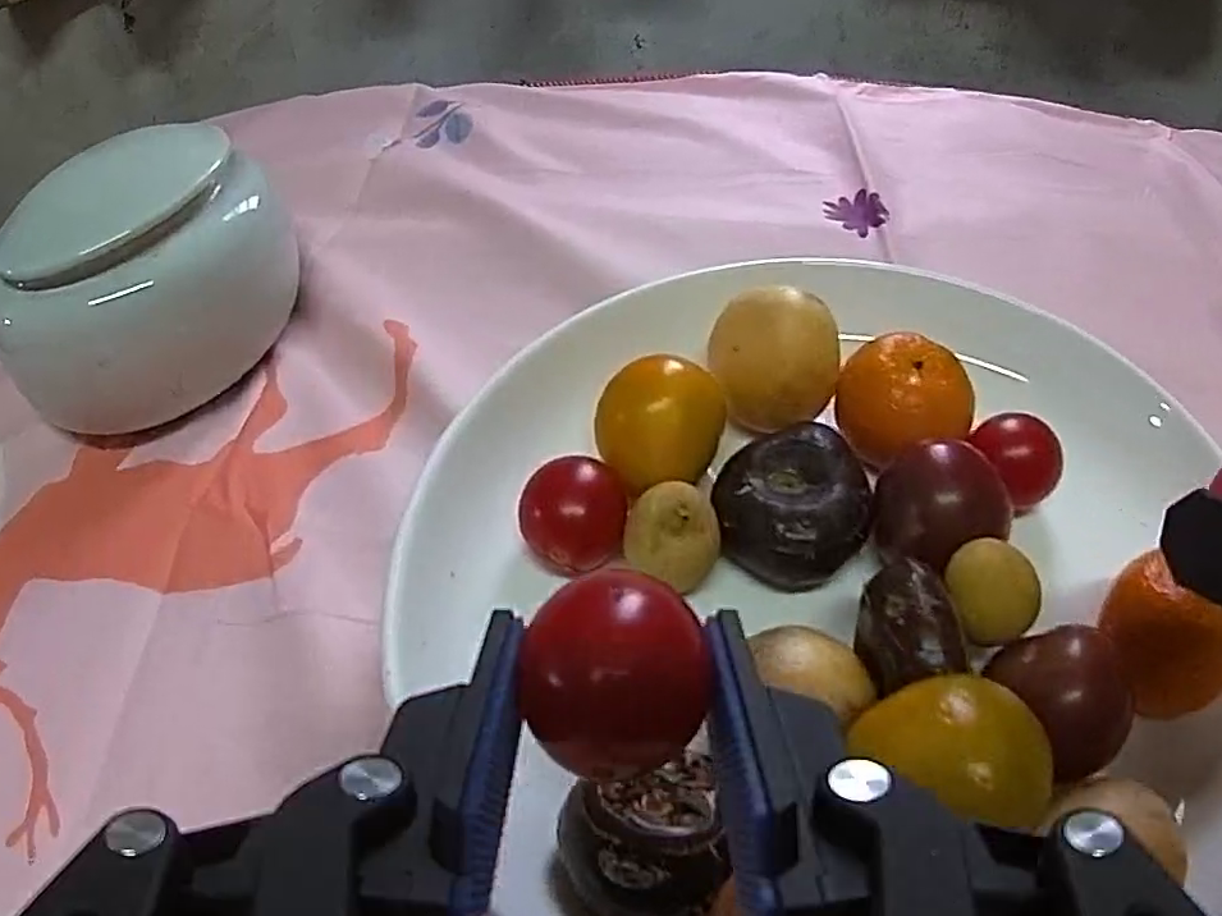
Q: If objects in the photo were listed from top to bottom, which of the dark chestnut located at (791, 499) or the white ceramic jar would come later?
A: the dark chestnut
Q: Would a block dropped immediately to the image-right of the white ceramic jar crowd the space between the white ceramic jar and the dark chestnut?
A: yes
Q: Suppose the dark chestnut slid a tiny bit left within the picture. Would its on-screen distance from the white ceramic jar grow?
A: no
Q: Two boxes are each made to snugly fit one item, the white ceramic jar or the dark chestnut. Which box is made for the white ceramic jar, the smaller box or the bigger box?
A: the bigger box
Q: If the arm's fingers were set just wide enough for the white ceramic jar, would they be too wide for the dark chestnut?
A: yes
